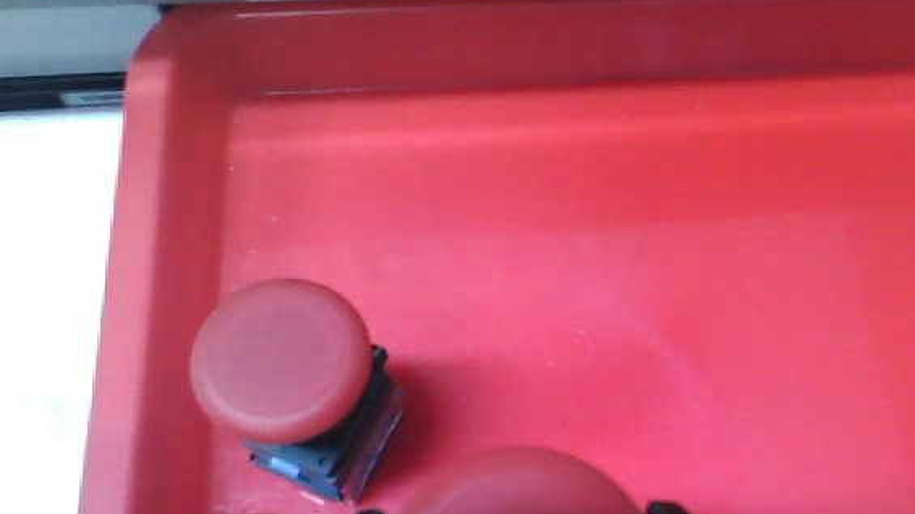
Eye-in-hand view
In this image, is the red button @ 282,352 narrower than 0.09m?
Yes.
